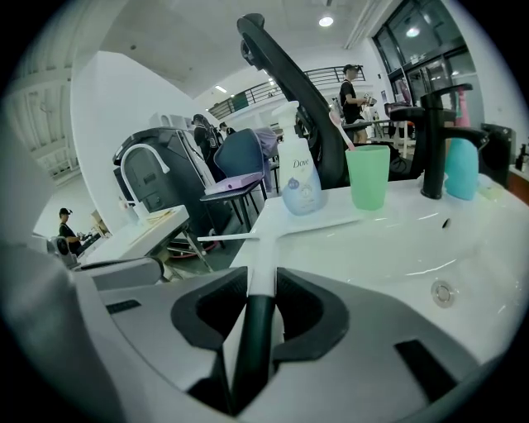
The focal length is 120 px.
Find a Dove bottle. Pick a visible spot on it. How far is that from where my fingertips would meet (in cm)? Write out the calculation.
Where the fingertips would meet: pixel (255, 267), depth ≈ 10.7 cm
Dove bottle: pixel (299, 178), depth ≈ 17.5 cm
Forward = object depth − fingertip depth = 17.5 − 10.7 = 6.8 cm
Right of the fingertips ≈ 6.0 cm
Down from the fingertips ≈ -9.8 cm
Straight-line distance = √(forward² + right² + down²) = √(6.8² + 6.0² + (-9.8)²) = 13.4 cm
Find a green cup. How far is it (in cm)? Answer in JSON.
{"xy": [369, 174], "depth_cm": 14.1}
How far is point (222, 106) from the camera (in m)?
4.718
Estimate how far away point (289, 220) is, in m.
0.208
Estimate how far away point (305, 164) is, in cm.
16.9
